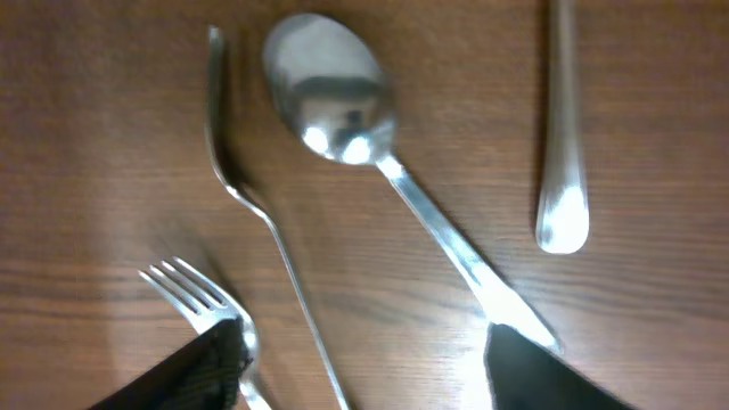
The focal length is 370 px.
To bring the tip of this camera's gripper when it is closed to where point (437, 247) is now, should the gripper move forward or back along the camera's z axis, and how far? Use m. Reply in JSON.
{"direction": "forward", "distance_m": 0.072}

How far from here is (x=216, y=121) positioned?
0.157 metres

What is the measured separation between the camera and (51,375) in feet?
0.612

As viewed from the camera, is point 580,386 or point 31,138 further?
point 31,138

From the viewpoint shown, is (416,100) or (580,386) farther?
(416,100)

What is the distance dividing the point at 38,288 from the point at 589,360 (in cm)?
26.8

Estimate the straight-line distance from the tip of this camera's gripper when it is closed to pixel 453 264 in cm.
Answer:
8.5

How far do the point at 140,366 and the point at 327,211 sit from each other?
125 mm

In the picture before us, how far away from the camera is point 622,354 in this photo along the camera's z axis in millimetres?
175

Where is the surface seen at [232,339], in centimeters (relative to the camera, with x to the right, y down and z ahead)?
(-3.1, 3.3, 8.9)

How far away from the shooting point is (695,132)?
153 mm

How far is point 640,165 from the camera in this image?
0.156 m

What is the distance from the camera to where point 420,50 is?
5.88 inches

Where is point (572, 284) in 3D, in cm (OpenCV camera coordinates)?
(9.7, 3.7, 16.8)

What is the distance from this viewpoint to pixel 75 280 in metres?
0.175

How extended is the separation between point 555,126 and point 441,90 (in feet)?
0.165

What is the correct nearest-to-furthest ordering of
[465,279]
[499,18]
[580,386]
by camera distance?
[580,386] → [499,18] → [465,279]

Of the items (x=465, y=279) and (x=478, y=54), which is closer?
(x=478, y=54)

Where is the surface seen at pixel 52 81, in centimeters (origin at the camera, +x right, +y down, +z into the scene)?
(-13.1, -5.2, 15.6)

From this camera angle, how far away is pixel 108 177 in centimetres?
16.4

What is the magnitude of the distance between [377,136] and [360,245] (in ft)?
0.161

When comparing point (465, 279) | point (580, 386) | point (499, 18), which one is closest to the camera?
point (580, 386)

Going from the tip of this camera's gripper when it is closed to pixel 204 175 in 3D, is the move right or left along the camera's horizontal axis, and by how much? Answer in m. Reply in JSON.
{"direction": "left", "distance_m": 0.069}

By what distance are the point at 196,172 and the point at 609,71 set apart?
179mm

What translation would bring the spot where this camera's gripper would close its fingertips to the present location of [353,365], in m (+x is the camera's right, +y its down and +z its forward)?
(-0.003, 0.044, 0.086)

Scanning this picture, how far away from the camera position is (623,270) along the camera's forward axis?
0.546ft

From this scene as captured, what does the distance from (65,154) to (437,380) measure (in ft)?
0.663
